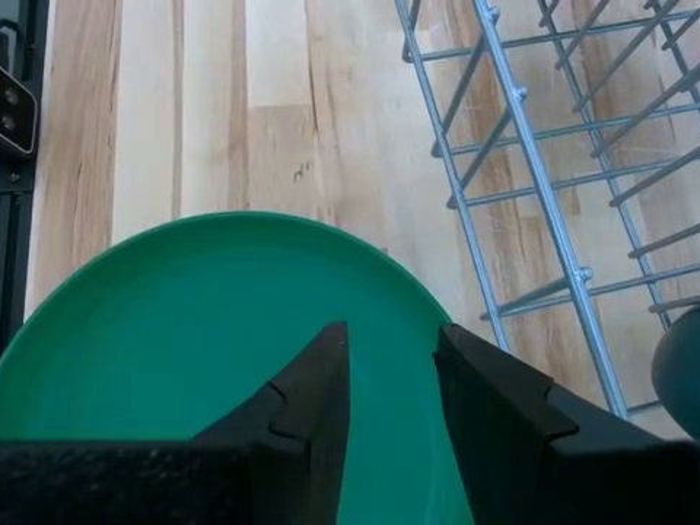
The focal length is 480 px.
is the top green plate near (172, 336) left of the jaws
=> yes
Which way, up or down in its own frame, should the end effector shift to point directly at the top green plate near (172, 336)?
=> down
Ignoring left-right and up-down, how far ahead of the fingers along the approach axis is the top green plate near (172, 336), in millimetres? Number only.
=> 137
